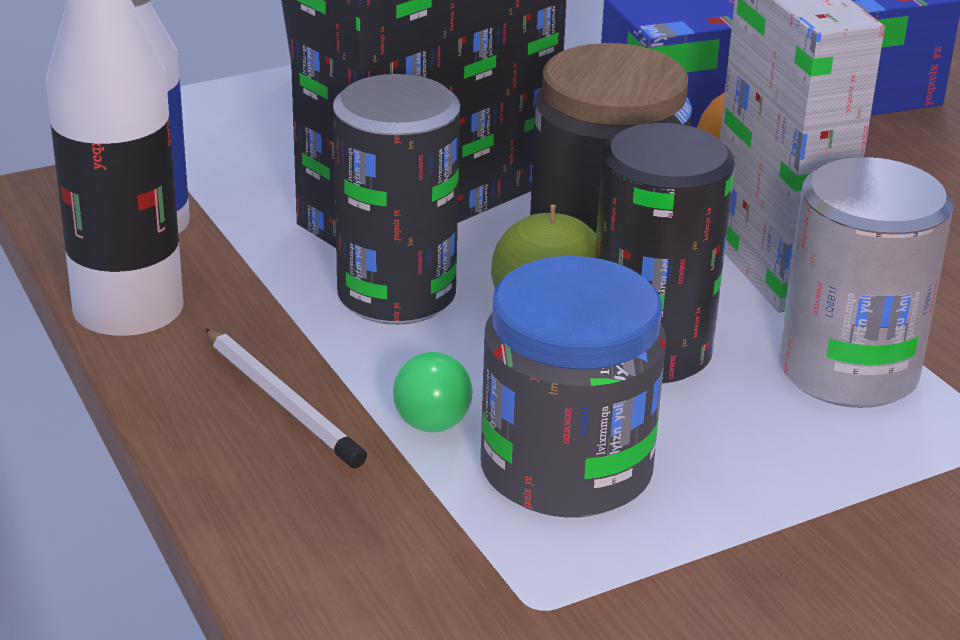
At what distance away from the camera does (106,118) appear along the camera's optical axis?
88.1cm

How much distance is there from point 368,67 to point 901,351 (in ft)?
1.04

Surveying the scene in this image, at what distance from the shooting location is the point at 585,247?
940 mm

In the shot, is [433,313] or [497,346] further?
[433,313]

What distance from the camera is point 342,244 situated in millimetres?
953

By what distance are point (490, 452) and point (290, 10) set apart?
29.7 cm

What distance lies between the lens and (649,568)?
0.80 meters

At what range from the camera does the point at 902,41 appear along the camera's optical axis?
3.851 feet

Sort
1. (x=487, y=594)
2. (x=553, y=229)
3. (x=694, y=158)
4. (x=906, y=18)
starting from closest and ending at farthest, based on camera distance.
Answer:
(x=487, y=594), (x=694, y=158), (x=553, y=229), (x=906, y=18)

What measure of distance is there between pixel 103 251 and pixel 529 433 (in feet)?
0.86

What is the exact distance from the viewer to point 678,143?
2.915ft

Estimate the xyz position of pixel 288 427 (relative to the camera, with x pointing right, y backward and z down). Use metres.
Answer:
(-0.095, -0.885, 0.054)

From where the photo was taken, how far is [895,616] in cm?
77.9

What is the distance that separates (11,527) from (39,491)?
0.07 metres

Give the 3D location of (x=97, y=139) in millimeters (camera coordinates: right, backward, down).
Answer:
(-191, -887, -90)

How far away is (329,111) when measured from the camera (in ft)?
3.24

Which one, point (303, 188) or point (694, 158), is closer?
point (694, 158)
